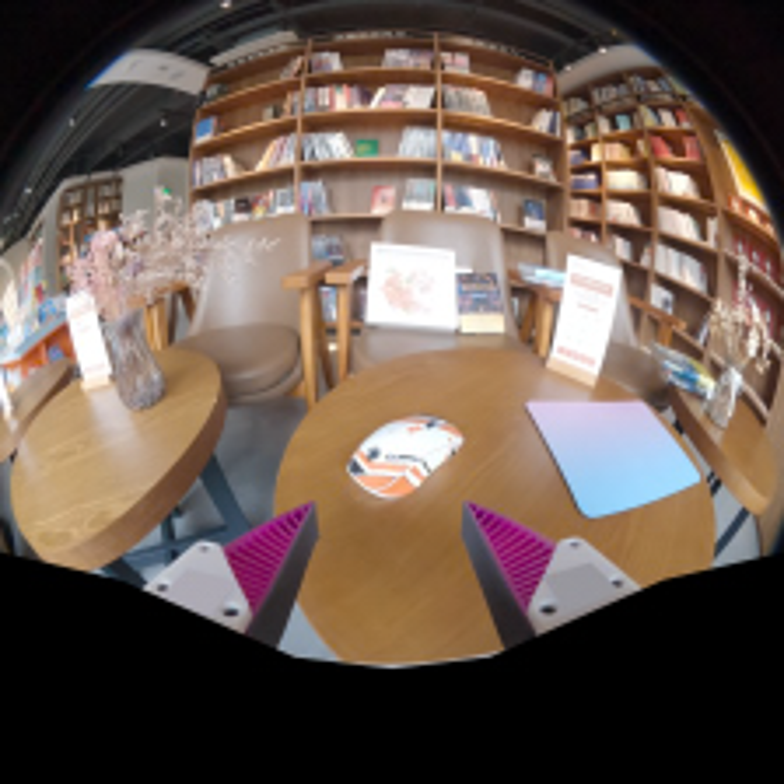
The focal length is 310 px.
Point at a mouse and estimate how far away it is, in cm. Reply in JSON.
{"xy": [407, 456], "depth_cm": 27.3}
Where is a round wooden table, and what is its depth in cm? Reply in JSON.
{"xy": [334, 526], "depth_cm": 23.9}
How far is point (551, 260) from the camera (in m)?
0.939
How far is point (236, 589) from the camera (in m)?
0.071
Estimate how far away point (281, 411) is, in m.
1.285
